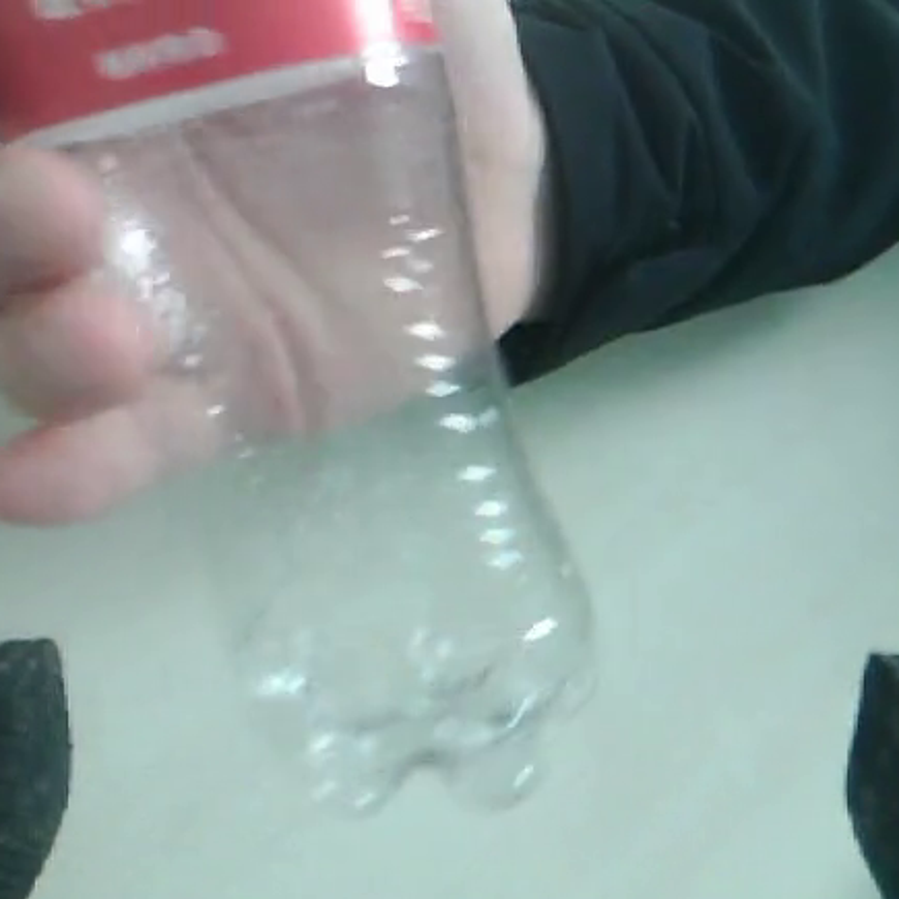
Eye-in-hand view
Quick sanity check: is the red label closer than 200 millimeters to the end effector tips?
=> Yes
